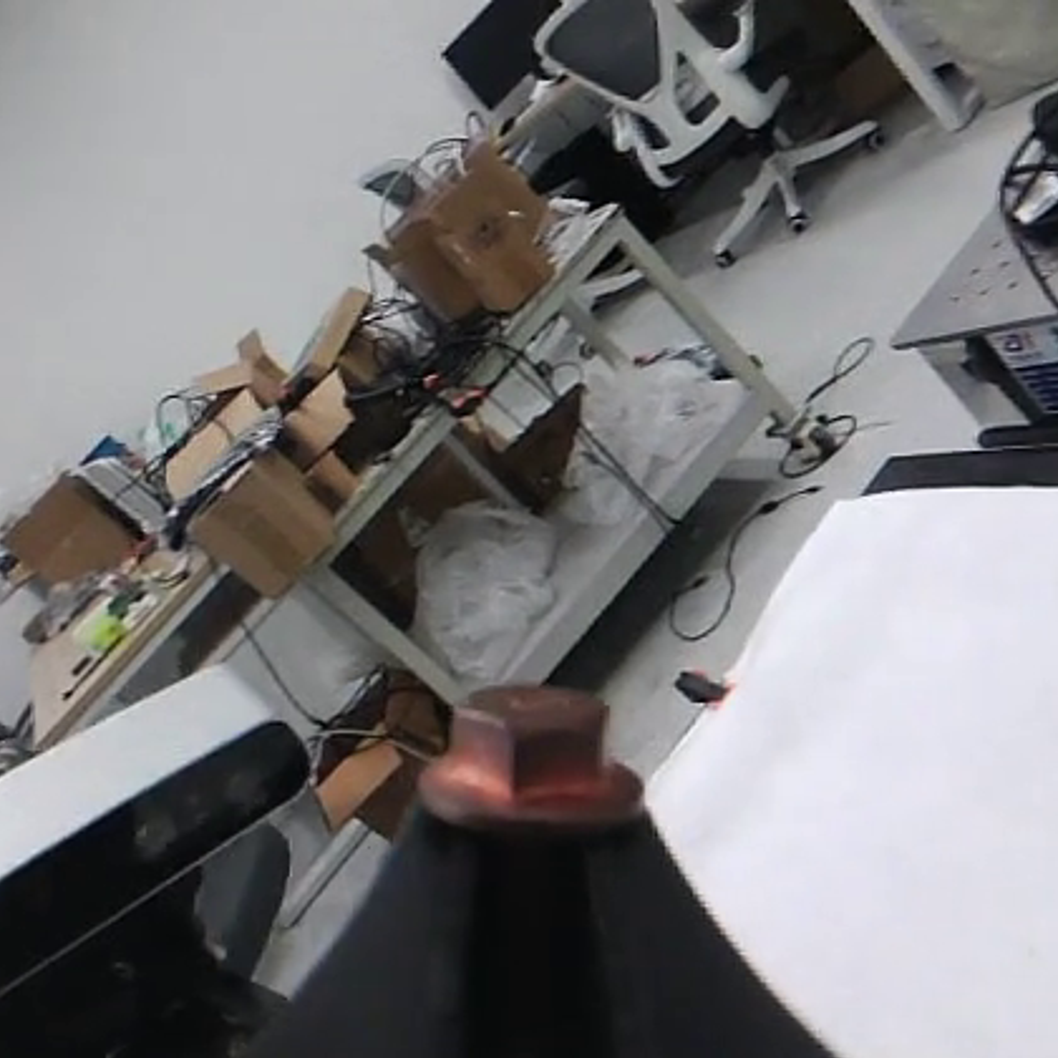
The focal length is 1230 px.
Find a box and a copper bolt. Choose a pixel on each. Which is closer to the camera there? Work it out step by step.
Box: at (265, 527), depth ≈ 222.0 cm
Copper bolt: at (522, 767), depth ≈ 9.6 cm
Depths: 9.6 < 222.0
Closer to the camera: copper bolt
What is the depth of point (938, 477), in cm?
77.3
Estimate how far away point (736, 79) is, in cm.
375.6
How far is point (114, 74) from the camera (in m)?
3.85
